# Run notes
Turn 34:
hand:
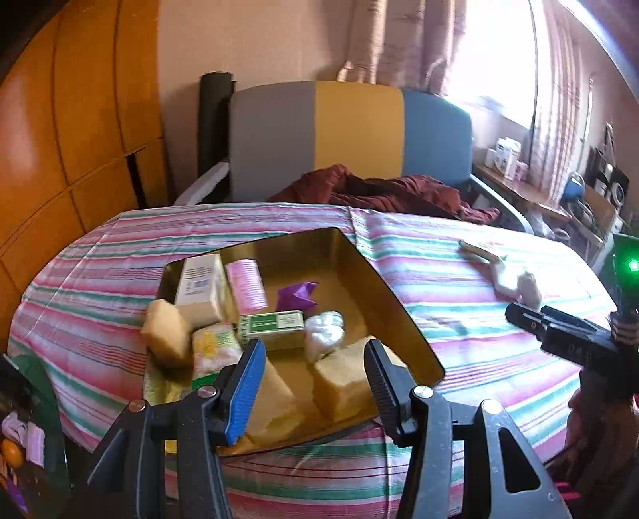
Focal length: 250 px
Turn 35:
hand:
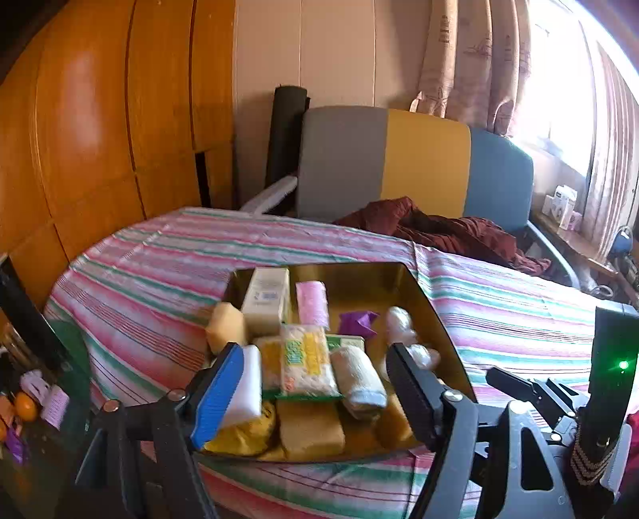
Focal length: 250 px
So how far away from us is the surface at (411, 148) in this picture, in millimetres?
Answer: 861 millimetres.
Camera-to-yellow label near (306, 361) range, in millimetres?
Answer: 226 millimetres.
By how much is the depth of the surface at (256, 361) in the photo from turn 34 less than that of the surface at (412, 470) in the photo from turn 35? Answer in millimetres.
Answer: 72 millimetres.
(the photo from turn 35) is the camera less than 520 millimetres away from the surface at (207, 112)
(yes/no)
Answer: No.
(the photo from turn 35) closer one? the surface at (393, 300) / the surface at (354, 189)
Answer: The surface at (393, 300).
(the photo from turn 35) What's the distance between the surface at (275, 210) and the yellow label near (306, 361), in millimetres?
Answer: 966 millimetres.
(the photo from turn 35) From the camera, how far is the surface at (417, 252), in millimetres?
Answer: 509 millimetres.
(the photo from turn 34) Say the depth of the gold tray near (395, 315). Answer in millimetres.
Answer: 266 millimetres.
